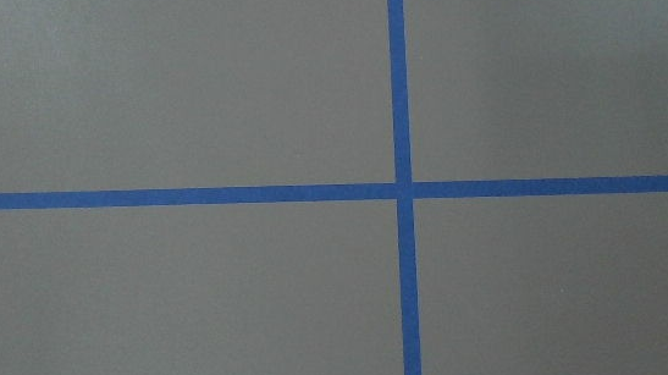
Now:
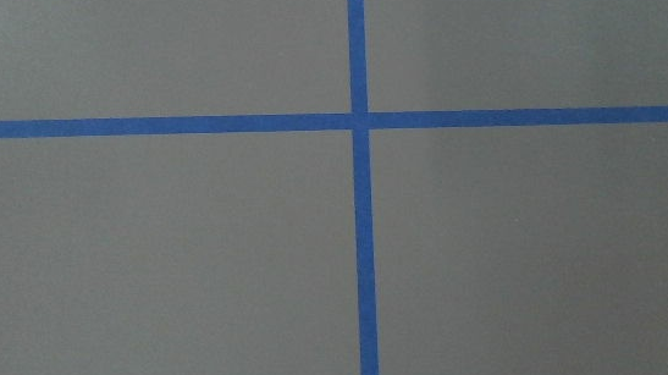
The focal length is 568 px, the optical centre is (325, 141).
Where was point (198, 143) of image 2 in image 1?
[251, 212]
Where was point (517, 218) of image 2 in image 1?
[562, 288]
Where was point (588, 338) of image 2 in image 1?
out of view
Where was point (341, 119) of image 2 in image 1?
[385, 188]
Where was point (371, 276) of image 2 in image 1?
[416, 344]
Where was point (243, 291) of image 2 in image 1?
[293, 355]
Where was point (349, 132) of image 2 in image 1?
[394, 201]
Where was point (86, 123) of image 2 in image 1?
[149, 193]
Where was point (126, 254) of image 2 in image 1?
[184, 317]
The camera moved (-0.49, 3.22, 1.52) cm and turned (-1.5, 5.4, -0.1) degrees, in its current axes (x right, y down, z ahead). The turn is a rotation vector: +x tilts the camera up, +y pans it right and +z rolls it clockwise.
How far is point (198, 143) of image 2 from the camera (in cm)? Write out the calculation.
Match in image 1: (251, 212)
Lens distortion: small
Without the rotation = (251, 212) rotated by (1.5, -5.4, 0.1) degrees = (196, 198)
Shift in y = 198 - 143 = 55 px
Pixels from centre = 198 - 141 = 57 px
Depth = (focal length · move down - pixels from centre · move ahead) / shift = (568 · 3.22 - 57 · 1.52) / 55 = (1828.96 - 86.64) / 55 = 1742.32 / 55 = 31.7 cm
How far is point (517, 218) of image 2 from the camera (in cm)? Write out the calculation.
Match in image 1: (562, 288)
Lens distortion: small
Without the rotation = (562, 288) rotated by (1.5, -5.4, 0.1) degrees = (500, 268)
Shift in y = 268 - 218 = 50 px
Pixels from centre = 268 - 141 = 127 px
Depth = (focal length · move down - pixels from centre · move ahead) / shift = (568 · 3.22 - 127 · 1.52) / 50 = (1828.96 - 193.04) / 50 = 1635.92 / 50 = 32.7 cm
